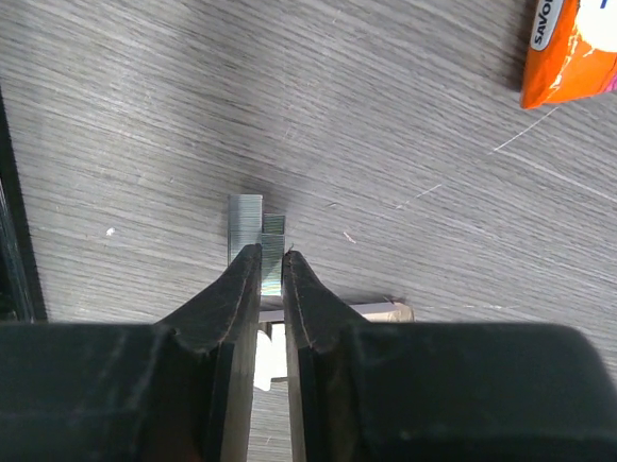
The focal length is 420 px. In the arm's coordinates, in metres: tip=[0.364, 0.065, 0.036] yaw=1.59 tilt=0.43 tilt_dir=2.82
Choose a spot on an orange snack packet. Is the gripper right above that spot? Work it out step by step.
Orange snack packet: pixel (570, 64)
Spot straight below the gripper: (268, 250)
Error right in the picture ≈ 0.092 m
Error up in the picture ≈ 0.066 m
Picture right, in the arm's axes = (cos(yaw), sin(yaw)) = (cos(1.59), sin(1.59)) = (-0.019, 1.000)
Picture up, in the arm's axes = (-sin(yaw), cos(yaw)) = (-1.000, -0.019)
Move = error right × picture right + error up × picture up = 0.092 × (-0.019, 1.000) + 0.066 × (-1.000, -0.019) = (-0.068, 0.091) m
New position = tip + move = (0.364, 0.065) + (-0.068, 0.091) = (0.296, 0.156) m
Distance to move = √((-0.068)² + 0.091²) = 0.114 m
Lined up (within 0.02 m)? 0.114 ≥ 0.02, so no
